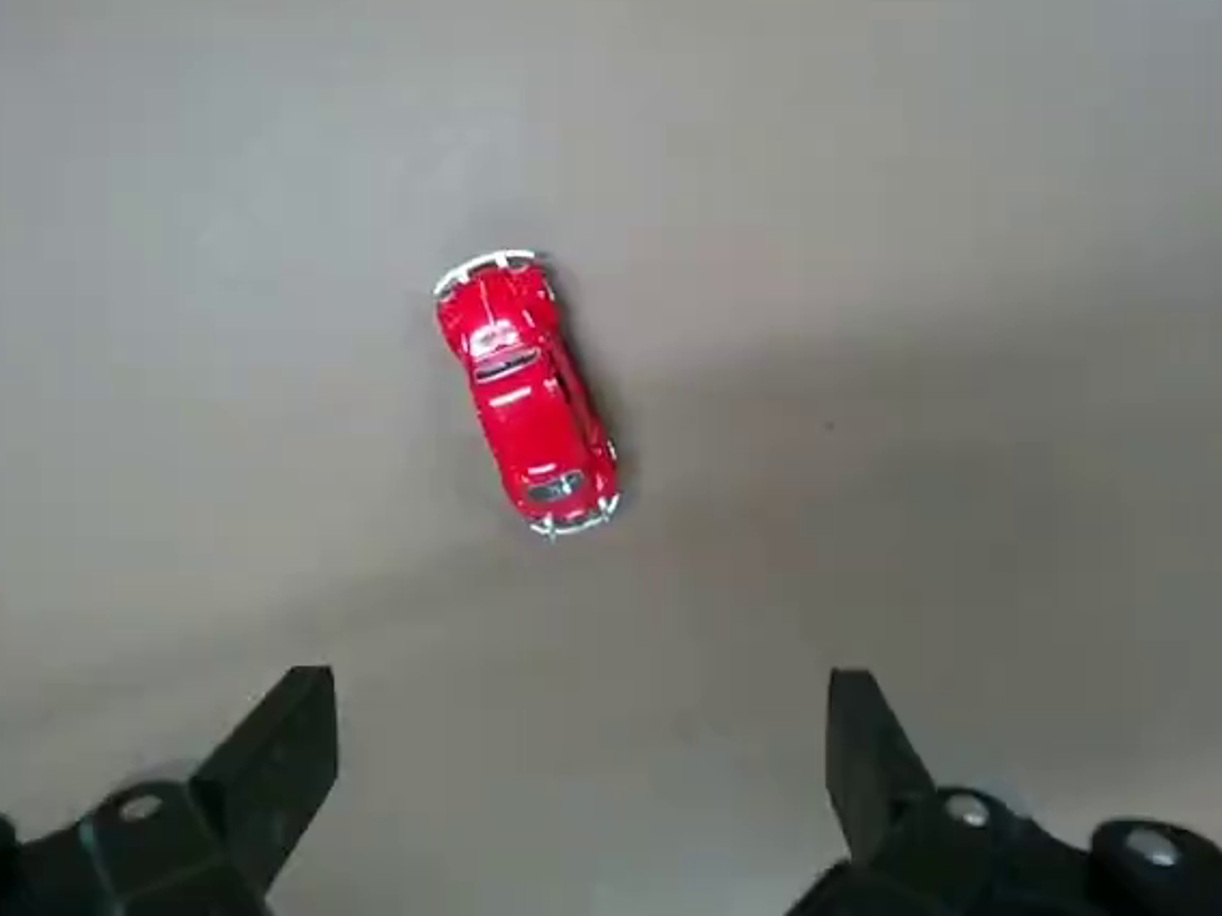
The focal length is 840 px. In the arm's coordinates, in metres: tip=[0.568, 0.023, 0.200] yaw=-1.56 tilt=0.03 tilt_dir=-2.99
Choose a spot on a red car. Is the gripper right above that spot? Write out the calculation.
Red car: at (494, 302)
Going straight down, the gripper lands at: (616, 463)
Gap right in the image ≈ -0.045 m
Gap up in the image ≈ 0.065 m
Image right, in the arm's axes = (cos(yaw), sin(yaw)) = (cos(-1.56), sin(-1.56)) = (0.011, -1.000)
Image up, in the arm's axes = (-sin(yaw), cos(yaw)) = (1.000, 0.011)
Move = gap right * image right + gap up * image up = -0.045 * (0.011, -1.000) + 0.065 * (1.000, 0.011) = (0.065, 0.046) m
New position = tip + move = (0.568, 0.023) + (0.065, 0.046) = (0.633, 0.069) m
Length of the move = sqrt(0.065^2 + 0.046^2) = 0.080 m
Lined up (within 0.02 m)? 0.080 >= 0.02, so no
